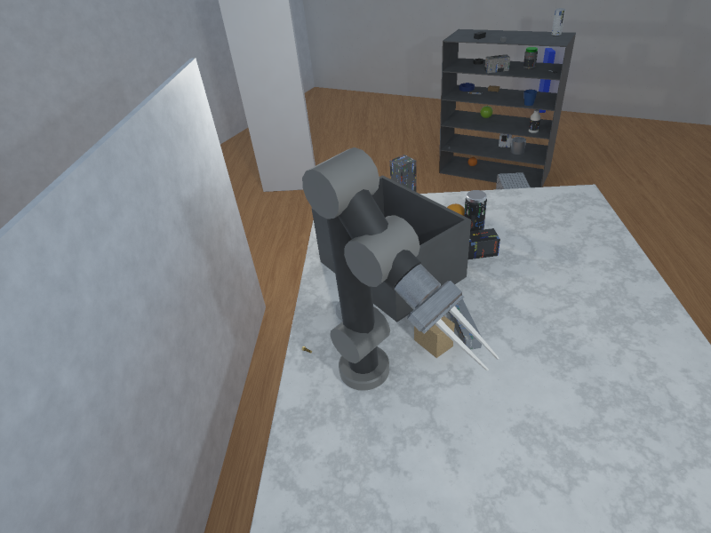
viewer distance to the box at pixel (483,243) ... 5 ft
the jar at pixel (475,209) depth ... 5 ft
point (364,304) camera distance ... 3 ft
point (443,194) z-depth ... 6 ft
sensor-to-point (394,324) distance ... 5 ft
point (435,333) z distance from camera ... 4 ft
